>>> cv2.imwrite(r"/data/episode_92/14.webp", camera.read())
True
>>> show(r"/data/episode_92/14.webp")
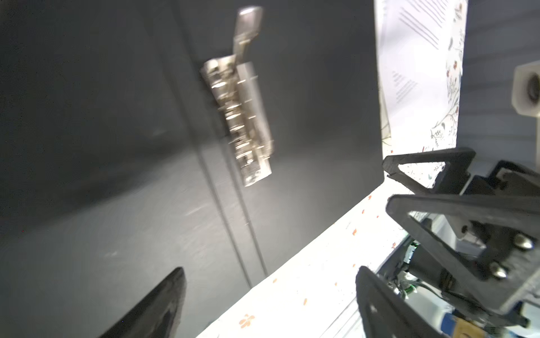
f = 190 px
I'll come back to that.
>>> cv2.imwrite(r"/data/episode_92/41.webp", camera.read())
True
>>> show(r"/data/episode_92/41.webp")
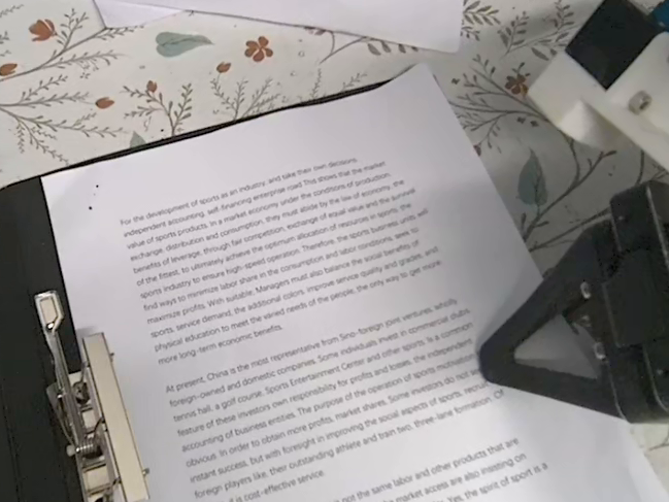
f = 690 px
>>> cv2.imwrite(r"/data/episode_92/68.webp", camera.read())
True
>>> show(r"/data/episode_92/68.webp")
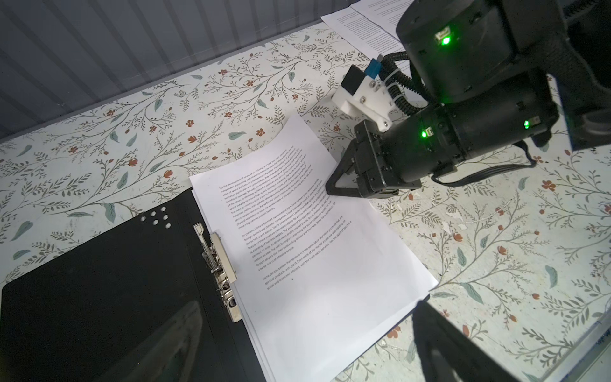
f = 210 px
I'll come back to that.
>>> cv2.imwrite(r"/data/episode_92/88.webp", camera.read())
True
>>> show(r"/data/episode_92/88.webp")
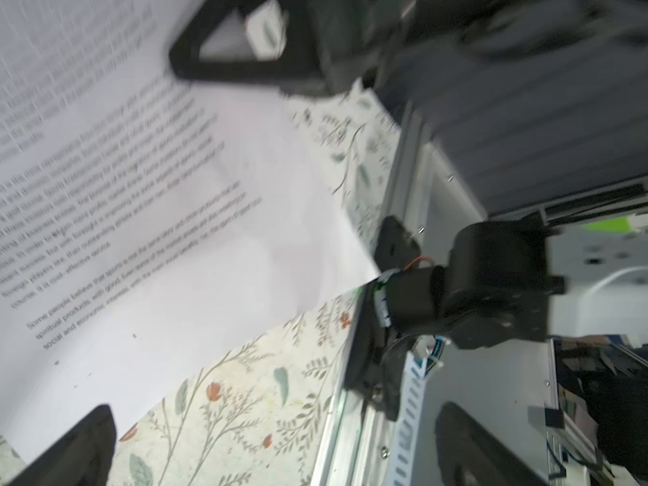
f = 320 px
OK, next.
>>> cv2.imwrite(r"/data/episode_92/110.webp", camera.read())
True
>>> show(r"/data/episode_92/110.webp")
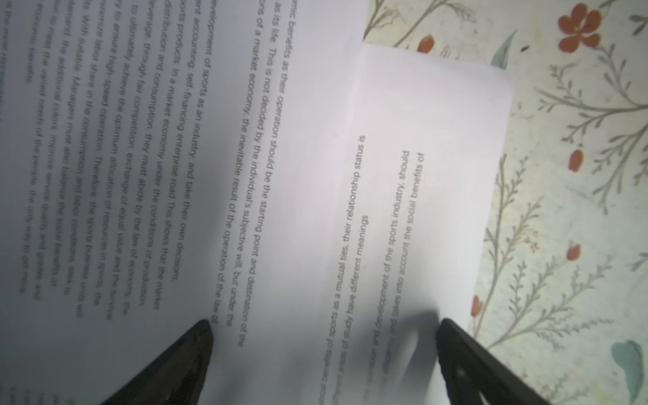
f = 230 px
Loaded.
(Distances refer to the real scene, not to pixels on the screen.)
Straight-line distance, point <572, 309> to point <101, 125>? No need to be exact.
213 mm
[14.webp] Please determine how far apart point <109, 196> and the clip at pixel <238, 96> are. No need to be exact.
114 mm
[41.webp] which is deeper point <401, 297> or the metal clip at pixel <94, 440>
Point <401, 297>
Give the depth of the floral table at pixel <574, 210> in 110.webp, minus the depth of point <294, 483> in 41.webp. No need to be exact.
-192 mm
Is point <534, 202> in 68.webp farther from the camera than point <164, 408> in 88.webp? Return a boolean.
True
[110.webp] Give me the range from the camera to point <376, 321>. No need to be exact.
97 mm
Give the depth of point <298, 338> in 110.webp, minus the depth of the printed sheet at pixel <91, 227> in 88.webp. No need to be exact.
-62 mm
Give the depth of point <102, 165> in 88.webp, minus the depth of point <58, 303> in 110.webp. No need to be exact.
60 mm
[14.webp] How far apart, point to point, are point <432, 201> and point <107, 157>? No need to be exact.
215 mm
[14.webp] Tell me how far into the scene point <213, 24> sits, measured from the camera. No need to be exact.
141 mm
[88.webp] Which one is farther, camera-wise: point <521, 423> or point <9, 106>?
Point <521, 423>
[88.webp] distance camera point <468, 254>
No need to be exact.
281 mm
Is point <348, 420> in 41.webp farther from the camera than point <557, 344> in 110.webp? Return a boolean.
True
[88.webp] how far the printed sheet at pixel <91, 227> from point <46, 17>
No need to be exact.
100 mm
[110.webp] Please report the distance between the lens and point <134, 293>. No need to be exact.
96 mm
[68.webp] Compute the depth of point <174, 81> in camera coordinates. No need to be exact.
470 mm
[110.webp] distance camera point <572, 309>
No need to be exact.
98 mm
